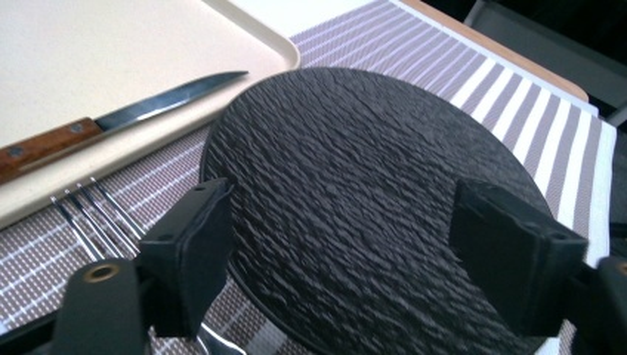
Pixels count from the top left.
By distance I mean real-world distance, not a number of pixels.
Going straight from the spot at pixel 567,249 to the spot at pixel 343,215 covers 5 inches.
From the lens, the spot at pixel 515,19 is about 55 inches away.
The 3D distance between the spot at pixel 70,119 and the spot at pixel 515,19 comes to 68 inches.
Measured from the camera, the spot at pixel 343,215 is 7 inches away.
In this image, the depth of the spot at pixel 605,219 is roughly 10 inches.
